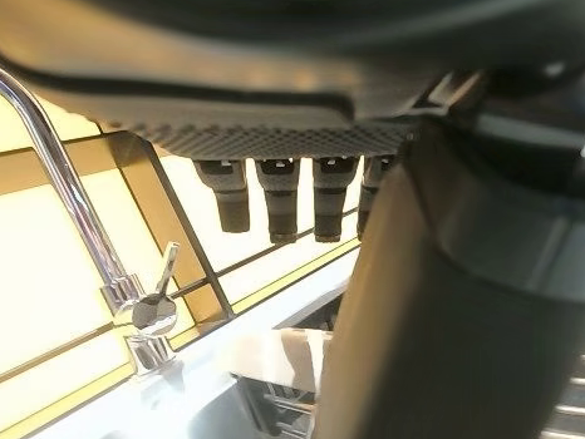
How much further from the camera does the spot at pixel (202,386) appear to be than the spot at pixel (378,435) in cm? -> The spot at pixel (202,386) is farther by 31.5 centimetres.
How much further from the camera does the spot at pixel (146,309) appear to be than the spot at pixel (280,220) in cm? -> The spot at pixel (146,309) is farther by 18.3 centimetres.
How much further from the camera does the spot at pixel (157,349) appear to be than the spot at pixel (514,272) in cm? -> The spot at pixel (157,349) is farther by 32.4 centimetres.
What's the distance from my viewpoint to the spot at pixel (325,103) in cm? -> Estimated at 5.7 centimetres.
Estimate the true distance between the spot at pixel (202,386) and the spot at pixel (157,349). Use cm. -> Best guess: 5.9 centimetres.
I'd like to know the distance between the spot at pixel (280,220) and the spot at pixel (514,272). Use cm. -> Close to 13.1 centimetres.
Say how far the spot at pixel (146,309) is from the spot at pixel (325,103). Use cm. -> Looks like 34.3 centimetres.
